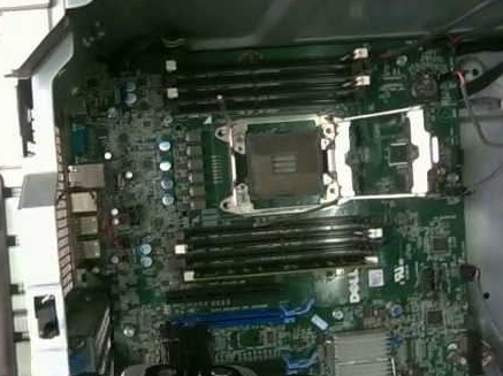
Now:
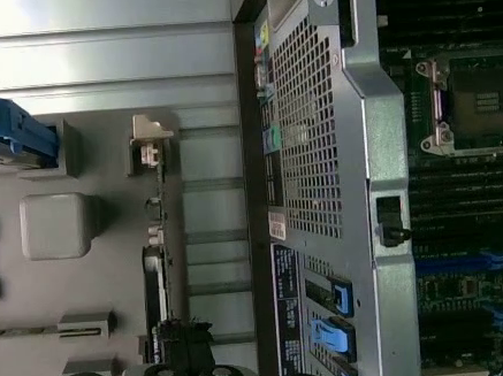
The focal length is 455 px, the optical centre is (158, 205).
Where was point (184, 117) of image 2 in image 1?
[7, 177]
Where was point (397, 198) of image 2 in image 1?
[52, 296]
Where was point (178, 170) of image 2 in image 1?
[1, 225]
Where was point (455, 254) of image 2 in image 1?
[255, 307]
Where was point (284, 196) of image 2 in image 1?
[70, 259]
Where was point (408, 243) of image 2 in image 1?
[64, 335]
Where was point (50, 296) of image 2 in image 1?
out of view
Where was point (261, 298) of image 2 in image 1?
hidden
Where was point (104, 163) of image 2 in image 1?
out of view
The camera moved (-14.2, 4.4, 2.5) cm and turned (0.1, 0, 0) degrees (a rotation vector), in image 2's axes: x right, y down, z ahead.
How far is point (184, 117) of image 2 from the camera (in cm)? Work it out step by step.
Same point in image 1: (7, 177)
Lens distortion: small
Without the rotation = (7, 177) rotated by (-0.1, 0, 0) degrees = (7, 178)
Disparity in x = 7 - 184 = -177 px
Pixels from centre = 7 - 158 = -151 px
Depth = (focal length × move right - pixels from centre × move ahead) / disparity = (455 × (-14.2) - (-151) × 2.5) / (-177) = (-6461 - (-377.5)) / (-177) = -6083.5 / (-177) = 34.4 cm
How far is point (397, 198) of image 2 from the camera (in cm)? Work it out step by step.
Same point in image 1: (52, 296)
Lens distortion: small
Without the rotation = (52, 296) rotated by (-0.1, 0, 0) degrees = (52, 297)
Disparity in x = 52 - 397 = -345 px
Pixels from centre = 52 - 158 = -106 px
Depth = (focal length × move right - pixels from centre × move ahead) / disparity = (455 × (-14.2) - (-106) × 2.5) / (-345) = (-6461 - (-265)) / (-345) = -6196 / (-345) = 18.0 cm
